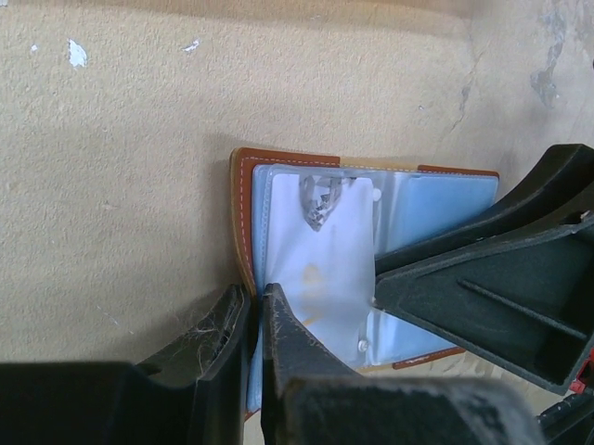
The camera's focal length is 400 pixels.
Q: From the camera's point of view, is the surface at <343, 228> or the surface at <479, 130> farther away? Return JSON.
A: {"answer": "surface at <479, 130>"}
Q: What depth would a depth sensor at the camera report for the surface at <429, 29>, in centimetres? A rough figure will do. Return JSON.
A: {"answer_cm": 20}
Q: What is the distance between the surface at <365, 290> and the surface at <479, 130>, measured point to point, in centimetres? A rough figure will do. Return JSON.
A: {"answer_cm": 12}
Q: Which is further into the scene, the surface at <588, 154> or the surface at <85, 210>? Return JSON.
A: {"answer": "surface at <588, 154>"}
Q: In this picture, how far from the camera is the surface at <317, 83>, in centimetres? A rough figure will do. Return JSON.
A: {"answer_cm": 16}
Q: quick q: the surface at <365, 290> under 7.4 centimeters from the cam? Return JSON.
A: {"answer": false}
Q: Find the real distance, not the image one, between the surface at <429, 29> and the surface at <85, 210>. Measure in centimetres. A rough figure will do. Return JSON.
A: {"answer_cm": 18}
